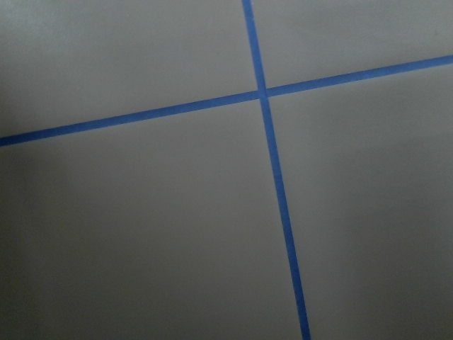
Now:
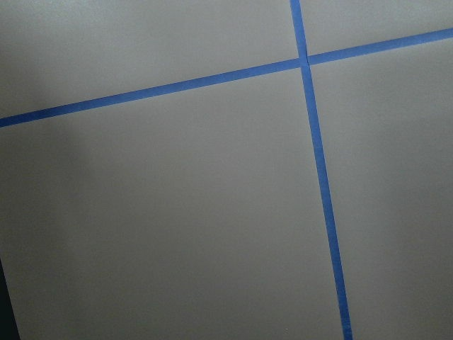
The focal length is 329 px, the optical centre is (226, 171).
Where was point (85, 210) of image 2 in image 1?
[49, 237]
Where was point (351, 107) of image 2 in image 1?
[307, 136]
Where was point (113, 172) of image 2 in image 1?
[78, 198]
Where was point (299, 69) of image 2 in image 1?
[258, 100]
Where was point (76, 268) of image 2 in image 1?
[39, 295]
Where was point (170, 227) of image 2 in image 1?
[135, 253]
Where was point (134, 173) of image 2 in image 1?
[99, 199]
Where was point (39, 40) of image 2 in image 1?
[5, 69]
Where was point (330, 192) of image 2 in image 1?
[289, 216]
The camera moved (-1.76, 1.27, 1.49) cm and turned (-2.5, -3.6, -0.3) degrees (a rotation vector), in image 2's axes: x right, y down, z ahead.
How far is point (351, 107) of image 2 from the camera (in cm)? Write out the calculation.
Match in image 1: (307, 136)
Lens distortion: small
With the camera's turn undone = (307, 136) rotated by (2.5, 3.6, 0.3) degrees = (330, 121)
Shift in x = 330 - 351 = -21 px
Pixels from centre = 330 - 226 = 104 px
Depth = (focal length * move right - pixels from centre * move ahead) / shift = (329 * (-1.76) - 104 * 1.49) / (-21) = (-579.04 - 154.96) / (-21) = -734 / (-21) = 35.0 cm
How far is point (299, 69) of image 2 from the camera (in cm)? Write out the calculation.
Match in image 1: (258, 100)
Lens distortion: small
With the camera's turn undone = (258, 100) rotated by (2.5, 3.6, 0.3) degrees = (280, 84)
Shift in x = 280 - 299 = -19 px
Pixels from centre = 280 - 226 = 54 px
Depth = (focal length * move right - pixels from centre * move ahead) / shift = (329 * (-1.76) - 54 * 1.49) / (-19) = (-579.04 - 80.46) / (-19) = -659.5 / (-19) = 34.7 cm
